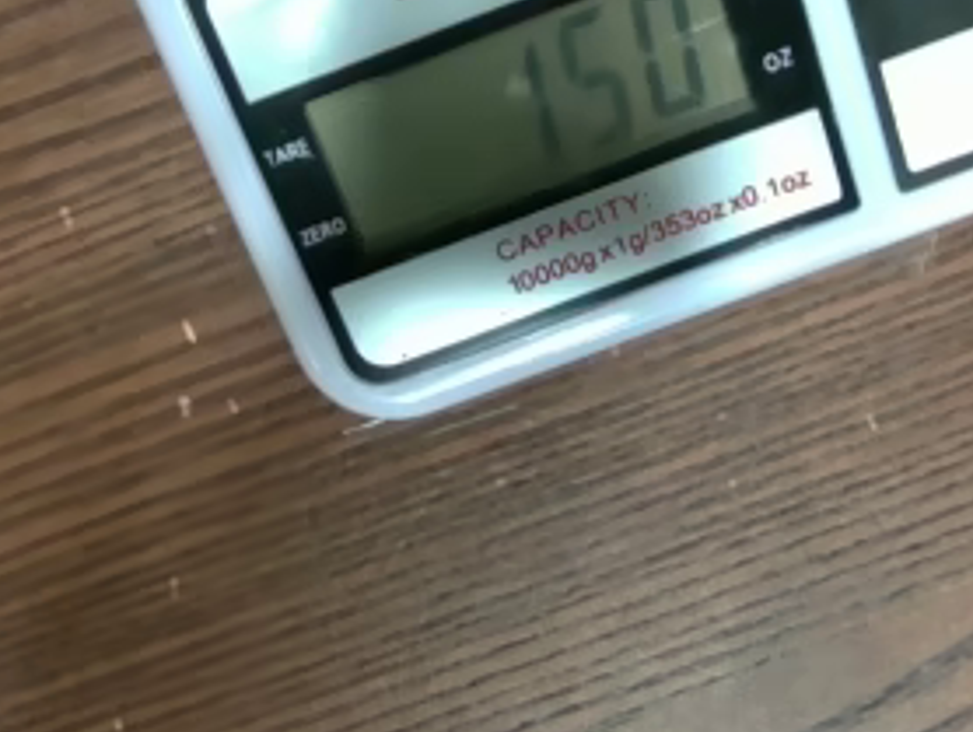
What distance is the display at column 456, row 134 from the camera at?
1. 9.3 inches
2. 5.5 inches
2
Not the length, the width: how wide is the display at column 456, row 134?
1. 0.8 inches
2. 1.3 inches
1
